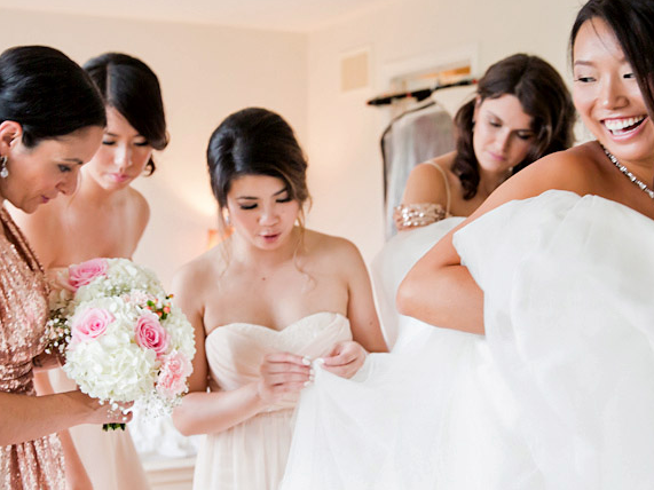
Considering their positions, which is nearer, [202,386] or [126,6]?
[202,386]

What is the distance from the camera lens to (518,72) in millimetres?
2569

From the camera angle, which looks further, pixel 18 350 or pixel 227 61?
pixel 227 61

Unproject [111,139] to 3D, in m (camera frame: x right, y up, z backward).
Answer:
(-0.66, 0.33, -2.70)

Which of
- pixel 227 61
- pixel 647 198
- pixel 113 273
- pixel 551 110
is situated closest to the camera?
pixel 647 198

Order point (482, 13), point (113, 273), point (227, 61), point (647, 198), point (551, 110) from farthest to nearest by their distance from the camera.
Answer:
1. point (227, 61)
2. point (482, 13)
3. point (551, 110)
4. point (113, 273)
5. point (647, 198)

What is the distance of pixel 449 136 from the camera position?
20.0ft

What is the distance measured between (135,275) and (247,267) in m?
0.48

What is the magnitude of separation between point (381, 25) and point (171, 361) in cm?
559

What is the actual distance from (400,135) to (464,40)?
0.86 meters

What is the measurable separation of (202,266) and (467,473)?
116 centimetres

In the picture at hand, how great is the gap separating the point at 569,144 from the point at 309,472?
150 centimetres

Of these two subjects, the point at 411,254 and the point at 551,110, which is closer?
the point at 411,254

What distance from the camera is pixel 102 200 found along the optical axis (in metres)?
2.90

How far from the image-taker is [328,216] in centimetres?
770

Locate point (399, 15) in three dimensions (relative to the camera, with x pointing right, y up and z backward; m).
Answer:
(0.56, 1.76, -6.68)

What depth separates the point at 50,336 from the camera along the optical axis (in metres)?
1.73

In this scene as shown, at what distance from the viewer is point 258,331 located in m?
2.19

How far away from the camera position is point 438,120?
6.19 m

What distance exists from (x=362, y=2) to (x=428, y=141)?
4.55 feet

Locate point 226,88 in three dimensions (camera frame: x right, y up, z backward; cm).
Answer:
(-87, 136, -760)

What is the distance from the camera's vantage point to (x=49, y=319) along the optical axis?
5.76 ft

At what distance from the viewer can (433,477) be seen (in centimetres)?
134
